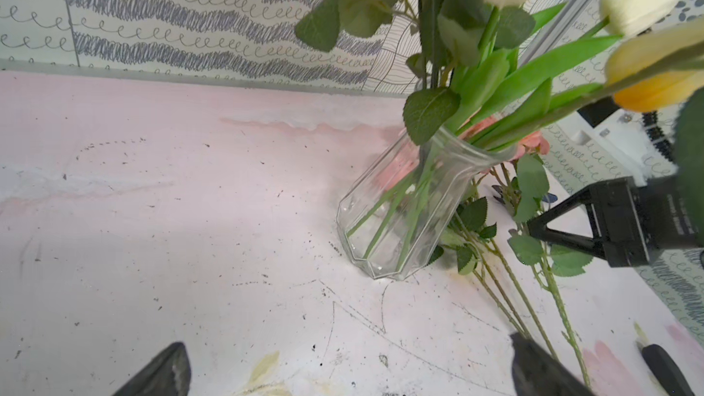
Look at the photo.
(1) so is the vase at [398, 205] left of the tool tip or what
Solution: Nope.
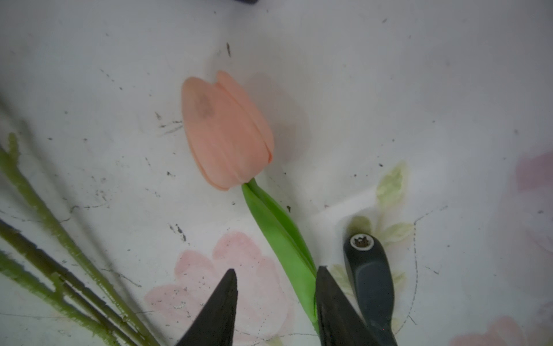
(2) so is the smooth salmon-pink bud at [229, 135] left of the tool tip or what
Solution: Yep.
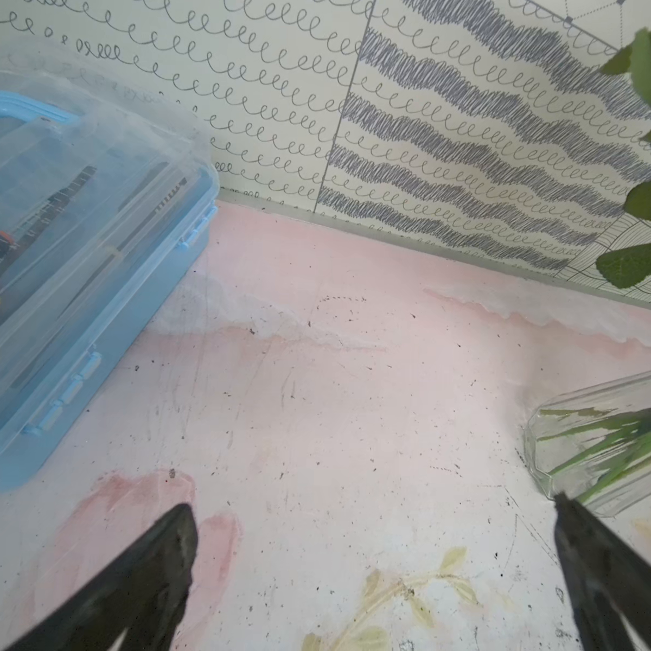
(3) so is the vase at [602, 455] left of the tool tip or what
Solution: Nope.
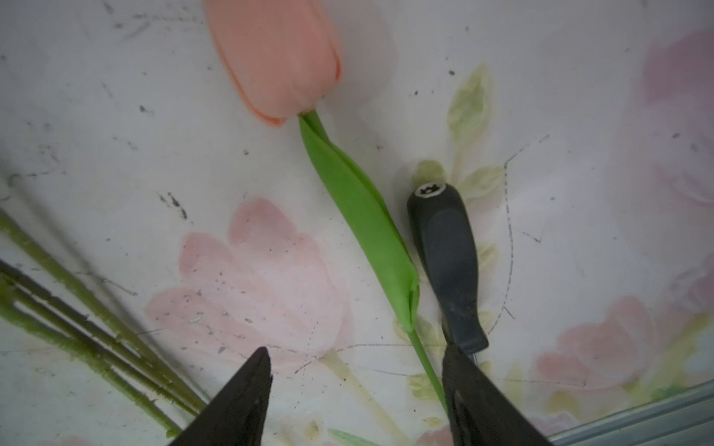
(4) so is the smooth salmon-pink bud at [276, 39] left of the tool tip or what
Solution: Yep.
